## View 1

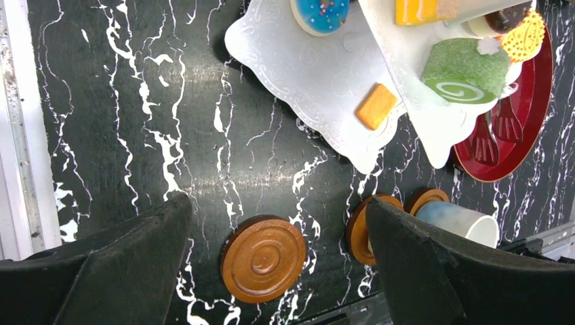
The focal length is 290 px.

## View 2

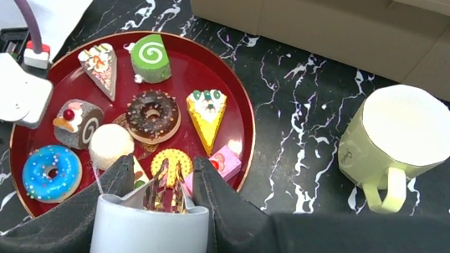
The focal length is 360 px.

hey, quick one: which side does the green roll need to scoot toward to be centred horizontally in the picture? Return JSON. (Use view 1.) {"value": "left"}
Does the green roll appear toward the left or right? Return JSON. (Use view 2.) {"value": "left"}
